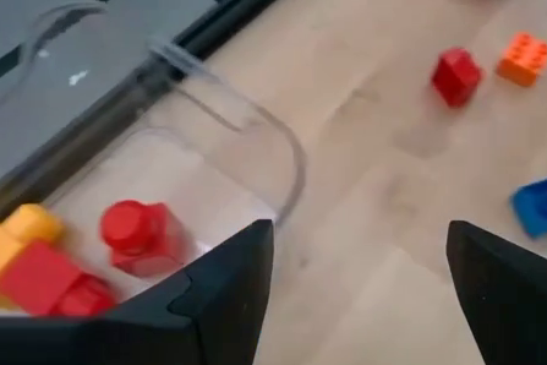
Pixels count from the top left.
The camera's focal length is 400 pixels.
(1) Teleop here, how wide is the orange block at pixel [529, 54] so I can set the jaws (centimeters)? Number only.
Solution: 3.0
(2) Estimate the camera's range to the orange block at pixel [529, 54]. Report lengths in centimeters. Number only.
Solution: 31.1
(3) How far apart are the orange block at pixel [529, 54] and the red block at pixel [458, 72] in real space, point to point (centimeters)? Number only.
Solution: 7.3
